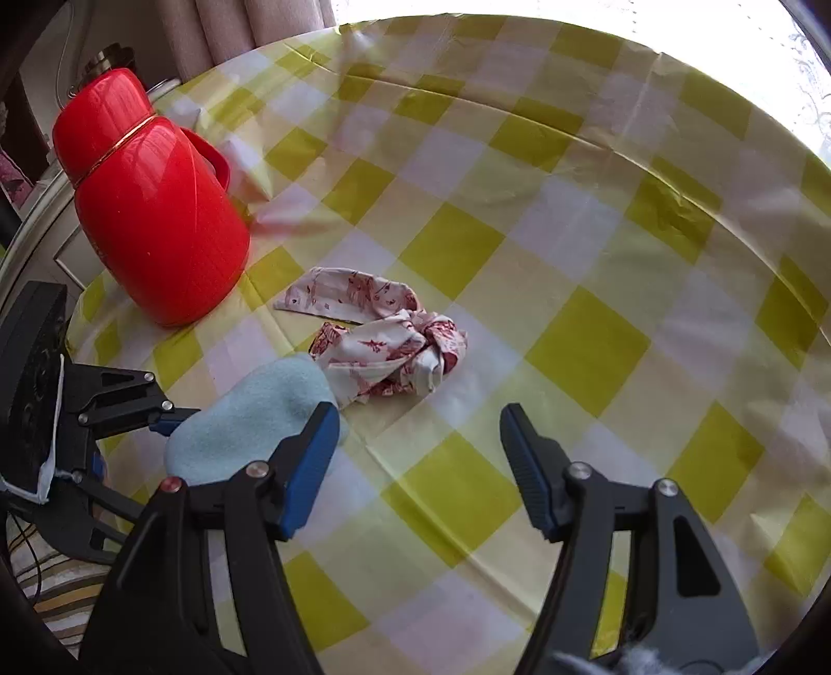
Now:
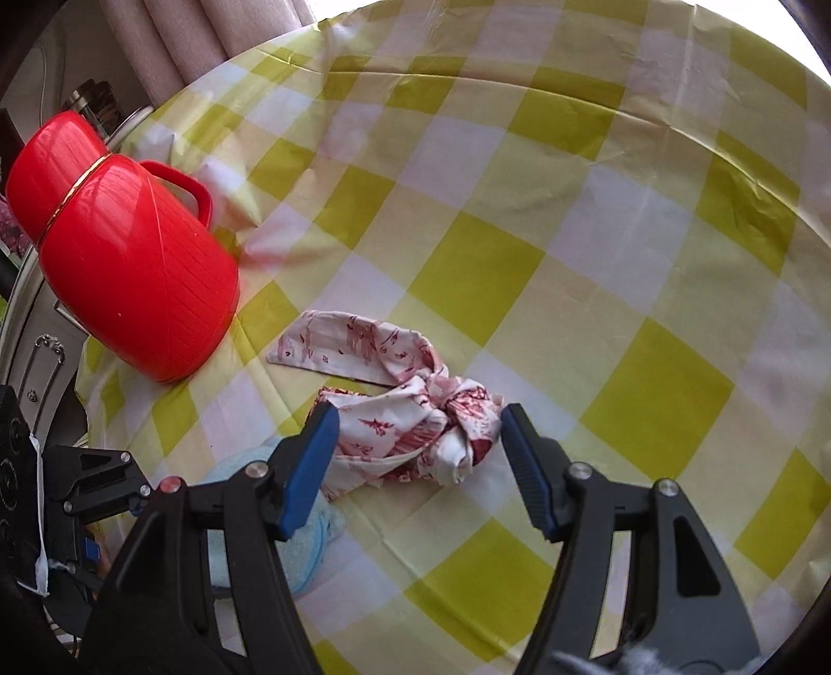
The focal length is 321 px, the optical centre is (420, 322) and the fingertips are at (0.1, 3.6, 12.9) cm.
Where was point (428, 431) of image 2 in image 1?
[411, 348]
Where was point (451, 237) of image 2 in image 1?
[435, 221]
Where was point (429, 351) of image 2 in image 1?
[413, 298]
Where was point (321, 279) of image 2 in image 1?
[326, 246]
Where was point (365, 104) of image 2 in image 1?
[375, 108]
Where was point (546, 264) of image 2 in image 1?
[505, 244]
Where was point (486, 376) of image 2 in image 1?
[455, 322]
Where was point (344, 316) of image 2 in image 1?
[347, 271]
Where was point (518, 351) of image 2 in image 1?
[480, 304]
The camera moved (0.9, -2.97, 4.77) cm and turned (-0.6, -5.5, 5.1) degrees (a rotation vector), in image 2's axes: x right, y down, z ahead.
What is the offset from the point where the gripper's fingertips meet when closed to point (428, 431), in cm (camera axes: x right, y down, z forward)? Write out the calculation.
In image 1: (411, 348)
Lens distortion: small
Corrected for the turn = (411, 348) rotated by (0.6, 5.5, -5.1) degrees = (444, 344)
Disparity in y = 344 − 431 = -87 px
Pixels from centre = 344 − 322 = 22 px
Depth = (focal length × move down − pixels from centre × move ahead) ÷ disparity = (321 × (-2.97) − 22 × 4.77) ÷ (-87) = (-953.37 − 104.94) ÷ (-87) = -1058.31 ÷ (-87) = 12.2 cm
Right of the camera ≈ 0.3 cm
Down from the camera ≈ 4.3 cm
Offset = (right, down, depth) − fingertips = (0.3, 4.3, 12.2) − (0.1, 3.6, 12.9) = (0.2, 0.7, -0.7) cm
If I closed now, would that point be between the fingertips? yes
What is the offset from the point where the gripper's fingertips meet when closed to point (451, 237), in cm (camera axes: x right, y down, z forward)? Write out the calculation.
In image 1: (435, 221)
Lens distortion: too large to triangulate
Depth ≈ 17.0 cm
Right of the camera = (x − centre x) × depth ÷ focal length = (451 − 420) × 17.0 ÷ 321 = 1.6 cm
Down from the camera = (y − centre y) × depth ÷ focal length = (237 − 322) × 17.0 ÷ 321 = -4.5 cm
Offset = (right, down, depth) − fingertips = (1.6, -4.5, 17.0) − (0.1, 3.6, 12.9) = (1.5, -8.1, 4.1) cm
If I closed now, would that point be between the fingertips? no
